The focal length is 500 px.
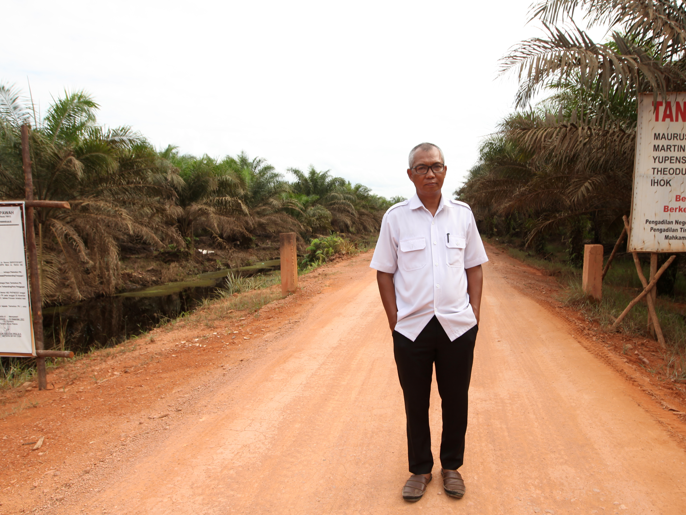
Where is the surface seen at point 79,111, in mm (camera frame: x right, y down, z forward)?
(-6416, -3577, 13061)

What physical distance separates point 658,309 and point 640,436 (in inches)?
269

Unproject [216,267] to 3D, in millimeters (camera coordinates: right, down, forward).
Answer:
(-5590, 443, 23075)

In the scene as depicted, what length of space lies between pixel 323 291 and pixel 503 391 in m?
6.54

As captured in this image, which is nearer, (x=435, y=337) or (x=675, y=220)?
(x=435, y=337)

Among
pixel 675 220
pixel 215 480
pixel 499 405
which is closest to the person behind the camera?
pixel 215 480

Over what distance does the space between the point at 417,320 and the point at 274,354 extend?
3589 mm

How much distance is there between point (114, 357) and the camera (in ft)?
22.1

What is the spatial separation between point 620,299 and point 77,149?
13.1m

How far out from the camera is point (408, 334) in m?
2.78

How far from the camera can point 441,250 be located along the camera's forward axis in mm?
2816

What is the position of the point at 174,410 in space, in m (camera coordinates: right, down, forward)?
(-1.45, 1.34, 4.53)

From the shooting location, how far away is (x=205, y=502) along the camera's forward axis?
3055 mm

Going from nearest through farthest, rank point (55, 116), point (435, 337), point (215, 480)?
point (435, 337)
point (215, 480)
point (55, 116)

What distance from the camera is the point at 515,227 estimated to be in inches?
1216

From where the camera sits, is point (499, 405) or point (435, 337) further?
point (499, 405)

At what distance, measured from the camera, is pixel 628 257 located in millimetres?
18971

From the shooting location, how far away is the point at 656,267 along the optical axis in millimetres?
6349

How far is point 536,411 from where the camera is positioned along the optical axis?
13.3ft

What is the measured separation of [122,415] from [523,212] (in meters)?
16.0

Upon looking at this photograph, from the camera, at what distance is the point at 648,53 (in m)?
5.96

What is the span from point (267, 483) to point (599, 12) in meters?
6.45

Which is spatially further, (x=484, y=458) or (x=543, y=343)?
(x=543, y=343)
